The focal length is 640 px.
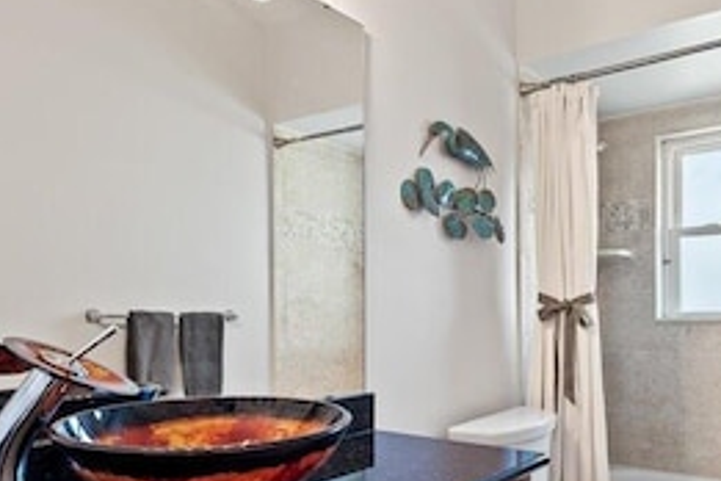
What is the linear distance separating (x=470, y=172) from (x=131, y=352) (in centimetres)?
141

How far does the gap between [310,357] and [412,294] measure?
1.65ft

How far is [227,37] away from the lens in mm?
1584

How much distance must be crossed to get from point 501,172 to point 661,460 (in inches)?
59.7

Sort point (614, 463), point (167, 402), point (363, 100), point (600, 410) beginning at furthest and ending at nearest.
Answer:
point (614, 463) > point (600, 410) > point (363, 100) > point (167, 402)

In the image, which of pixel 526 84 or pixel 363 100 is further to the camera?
pixel 526 84

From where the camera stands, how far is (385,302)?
194 centimetres

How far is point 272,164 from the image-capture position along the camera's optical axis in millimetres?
1616

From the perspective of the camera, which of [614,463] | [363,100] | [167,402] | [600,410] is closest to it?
[167,402]

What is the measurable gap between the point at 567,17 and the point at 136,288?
1.95m

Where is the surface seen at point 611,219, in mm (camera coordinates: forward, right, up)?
(2981, 1248, 94)

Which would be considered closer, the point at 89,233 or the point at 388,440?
the point at 89,233

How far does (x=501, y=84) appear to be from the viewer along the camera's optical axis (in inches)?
101

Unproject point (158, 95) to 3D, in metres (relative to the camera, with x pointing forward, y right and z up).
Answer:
(1.43, -0.36, 0.26)

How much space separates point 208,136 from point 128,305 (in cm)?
39

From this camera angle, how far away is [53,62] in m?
1.29

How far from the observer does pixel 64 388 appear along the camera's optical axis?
37.5 inches

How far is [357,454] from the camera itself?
144cm

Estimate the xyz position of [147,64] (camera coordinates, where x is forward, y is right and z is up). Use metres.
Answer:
(1.42, -0.38, 0.32)

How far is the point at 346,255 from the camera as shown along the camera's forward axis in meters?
1.80

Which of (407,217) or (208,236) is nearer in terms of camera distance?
(208,236)

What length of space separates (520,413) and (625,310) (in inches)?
38.1

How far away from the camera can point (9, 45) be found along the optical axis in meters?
1.24
